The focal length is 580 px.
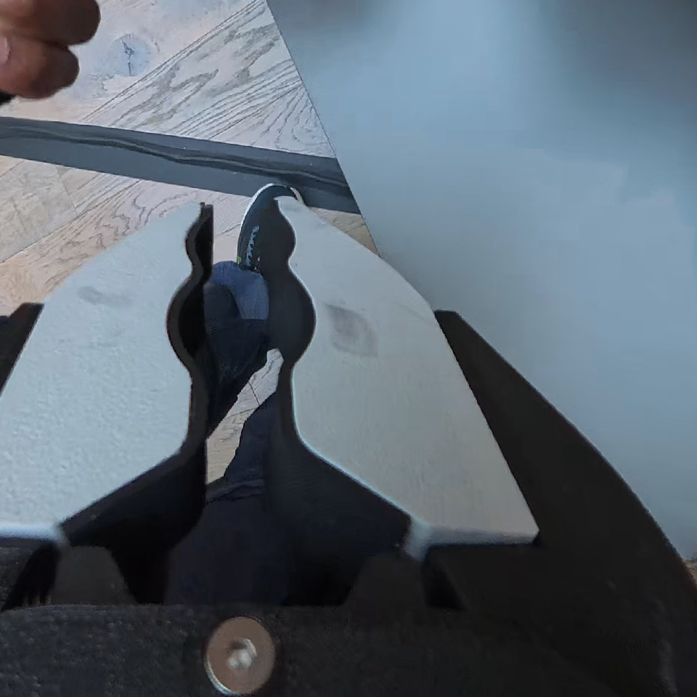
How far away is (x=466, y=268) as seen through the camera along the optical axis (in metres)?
0.260

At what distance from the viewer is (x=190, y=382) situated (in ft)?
0.262

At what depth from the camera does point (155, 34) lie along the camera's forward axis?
0.948 m

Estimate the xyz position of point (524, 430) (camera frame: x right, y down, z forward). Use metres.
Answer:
(0.021, 0.009, 0.084)

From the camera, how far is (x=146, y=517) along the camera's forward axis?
0.229 ft

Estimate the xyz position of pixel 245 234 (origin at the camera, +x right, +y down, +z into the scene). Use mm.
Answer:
(-184, -202, 977)

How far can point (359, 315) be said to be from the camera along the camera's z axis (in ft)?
0.315

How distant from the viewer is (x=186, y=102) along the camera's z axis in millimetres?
978

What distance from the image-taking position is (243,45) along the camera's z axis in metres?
0.923

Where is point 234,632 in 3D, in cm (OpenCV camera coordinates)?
(-1.1, 2.4, 5.6)

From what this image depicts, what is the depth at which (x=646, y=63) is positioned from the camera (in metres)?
0.220

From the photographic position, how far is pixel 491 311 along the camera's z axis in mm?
263
